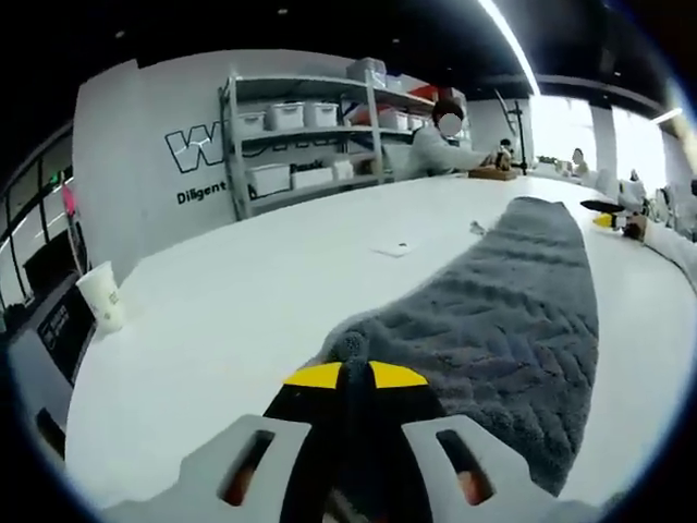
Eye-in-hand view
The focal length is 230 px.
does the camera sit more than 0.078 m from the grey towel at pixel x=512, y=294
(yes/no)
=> Yes.
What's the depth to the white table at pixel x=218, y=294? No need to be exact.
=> 0.25 m.
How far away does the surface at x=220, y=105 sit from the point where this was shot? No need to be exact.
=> 1.66 m.
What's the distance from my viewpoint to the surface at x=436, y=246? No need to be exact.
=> 0.30 m.
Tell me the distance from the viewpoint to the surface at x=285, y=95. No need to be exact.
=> 2.01 m.
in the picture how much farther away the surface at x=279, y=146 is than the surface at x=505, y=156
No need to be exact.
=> 1.19 m.
